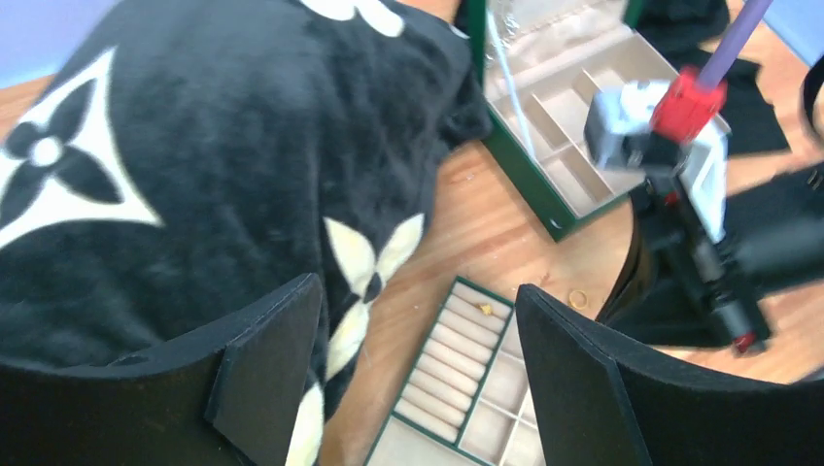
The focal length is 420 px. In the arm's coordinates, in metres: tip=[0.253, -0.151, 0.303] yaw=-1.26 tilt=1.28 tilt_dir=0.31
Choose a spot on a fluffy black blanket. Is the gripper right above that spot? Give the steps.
Fluffy black blanket: pixel (227, 148)
Where the gripper would land: (413, 370)
Gap right in the image: about -0.124 m
Gap up in the image: about 0.115 m
Image right, in the arm's axes = (cos(yaw), sin(yaw)) = (cos(-1.26), sin(-1.26)) = (0.306, -0.952)
Image up, in the arm's axes = (-sin(yaw), cos(yaw)) = (0.952, 0.306)
Move = gap right * image right + gap up * image up = -0.124 * (0.306, -0.952) + 0.115 * (0.952, 0.306) = (0.072, 0.153) m
Target = tip + move = (0.253, -0.151) + (0.072, 0.153) = (0.325, 0.002) m
Length of the move = sqrt(0.072^2 + 0.153^2) = 0.169 m
Lined up (within 0.02 m)? 0.169 >= 0.02, so no
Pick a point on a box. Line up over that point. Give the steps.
Box: pixel (459, 421)
Where the gripper would land: (413, 370)
Gap right in the image: about 0.044 m
Gap up in the image: about -0.045 m
Image right, in the arm's axes = (cos(yaw), sin(yaw)) = (cos(-1.26), sin(-1.26)) = (0.306, -0.952)
Image up, in the arm's axes = (-sin(yaw), cos(yaw)) = (0.952, 0.306)
Move = gap right * image right + gap up * image up = 0.044 * (0.306, -0.952) + (-0.045) * (0.952, 0.306) = (-0.029, -0.056) m
Target = tip + move = (0.253, -0.151) + (-0.029, -0.056) = (0.224, -0.207) m
Length of the move = sqrt((-0.029)^2 + (-0.056)^2) = 0.063 m
Already lined up (within 0.02 m)? 0.063 >= 0.02, so no
